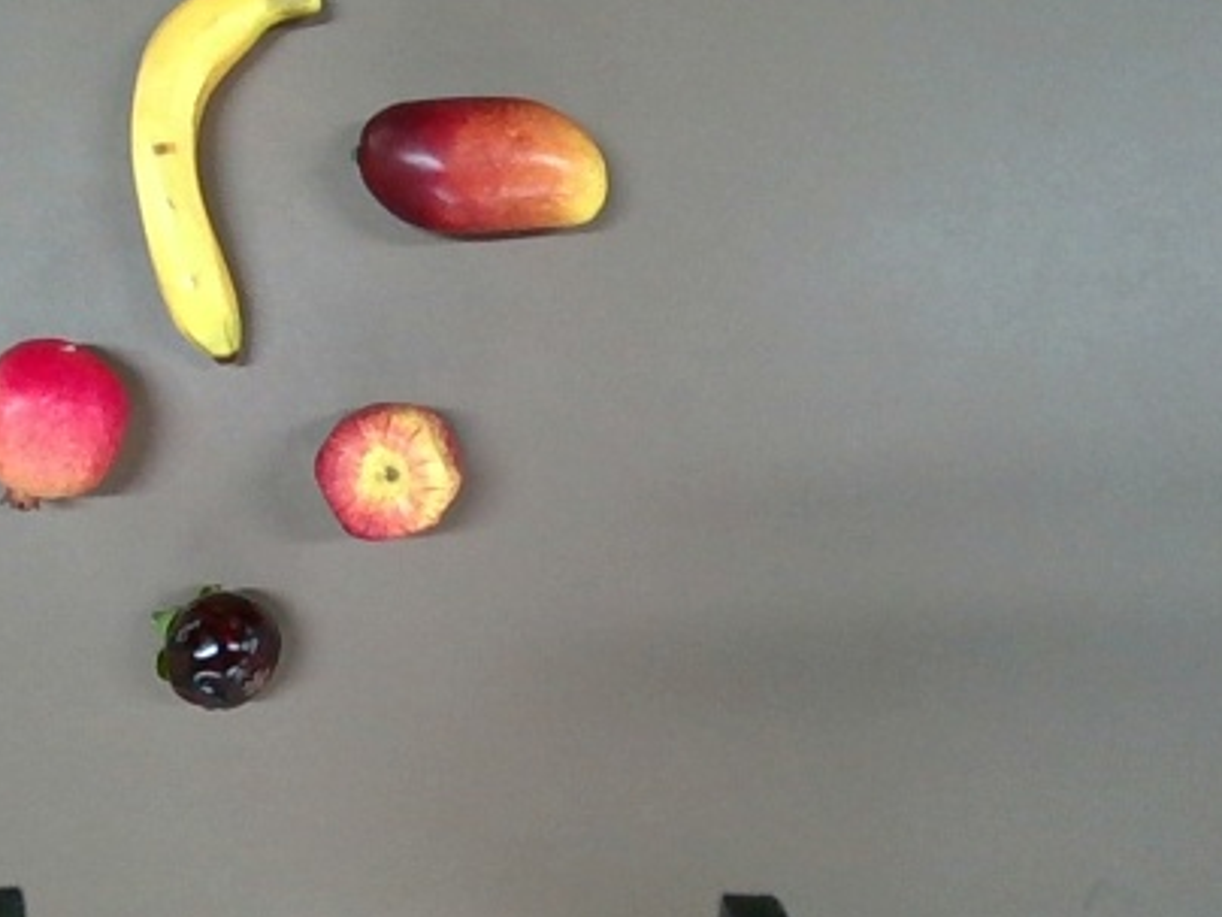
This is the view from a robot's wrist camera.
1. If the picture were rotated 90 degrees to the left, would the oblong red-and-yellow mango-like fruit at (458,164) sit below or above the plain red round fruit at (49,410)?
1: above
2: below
1
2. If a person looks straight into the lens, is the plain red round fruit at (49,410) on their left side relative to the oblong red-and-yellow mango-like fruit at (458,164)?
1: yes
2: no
2
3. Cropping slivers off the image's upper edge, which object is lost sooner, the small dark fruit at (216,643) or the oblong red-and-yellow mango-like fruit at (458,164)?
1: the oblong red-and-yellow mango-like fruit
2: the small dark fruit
1
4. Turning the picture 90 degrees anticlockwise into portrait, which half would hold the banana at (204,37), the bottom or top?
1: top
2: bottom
2
